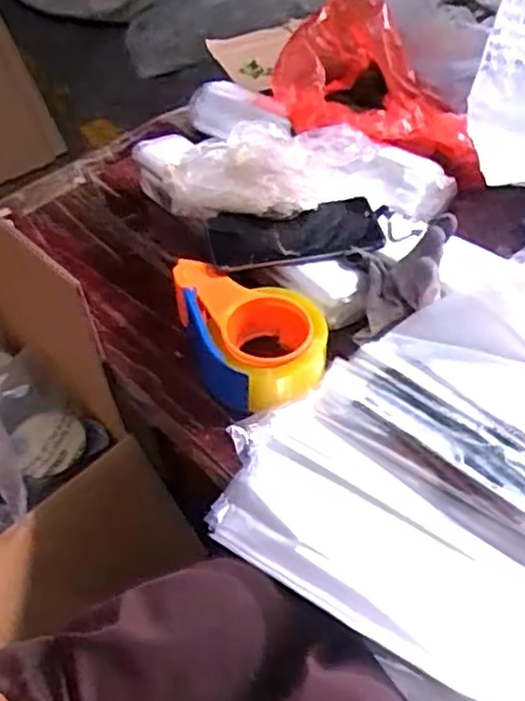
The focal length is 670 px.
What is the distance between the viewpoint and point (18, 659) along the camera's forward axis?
539 mm

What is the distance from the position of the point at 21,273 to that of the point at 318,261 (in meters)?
0.453

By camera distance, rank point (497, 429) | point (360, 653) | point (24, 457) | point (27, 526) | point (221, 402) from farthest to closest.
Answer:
point (24, 457) → point (27, 526) → point (221, 402) → point (497, 429) → point (360, 653)

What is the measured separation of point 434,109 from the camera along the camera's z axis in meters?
0.772

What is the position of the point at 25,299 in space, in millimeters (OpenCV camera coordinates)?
(-323, -67, 926)

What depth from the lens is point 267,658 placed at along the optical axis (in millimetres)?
492

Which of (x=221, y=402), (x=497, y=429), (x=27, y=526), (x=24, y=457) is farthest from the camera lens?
(x=24, y=457)

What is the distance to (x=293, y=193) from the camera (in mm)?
659

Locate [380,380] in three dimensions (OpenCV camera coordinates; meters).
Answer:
(0.100, 0.027, 0.574)

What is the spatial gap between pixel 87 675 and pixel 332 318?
37.3cm

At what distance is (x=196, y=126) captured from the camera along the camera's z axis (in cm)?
88.7

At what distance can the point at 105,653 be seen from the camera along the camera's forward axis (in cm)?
49.9

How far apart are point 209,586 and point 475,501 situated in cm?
21.9

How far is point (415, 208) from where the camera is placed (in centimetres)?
73.8

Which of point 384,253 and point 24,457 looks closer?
point 384,253

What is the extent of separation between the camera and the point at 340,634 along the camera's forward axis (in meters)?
0.486

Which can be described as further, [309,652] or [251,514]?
[251,514]

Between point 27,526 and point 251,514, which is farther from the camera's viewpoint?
point 27,526

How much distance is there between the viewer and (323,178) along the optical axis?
0.662 meters

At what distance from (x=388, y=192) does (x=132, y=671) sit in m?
0.525

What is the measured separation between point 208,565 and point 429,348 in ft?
0.892

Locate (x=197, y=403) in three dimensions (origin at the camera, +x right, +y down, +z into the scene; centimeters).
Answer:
(-6.1, 5.0, 62.3)

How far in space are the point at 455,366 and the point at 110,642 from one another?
0.377 m
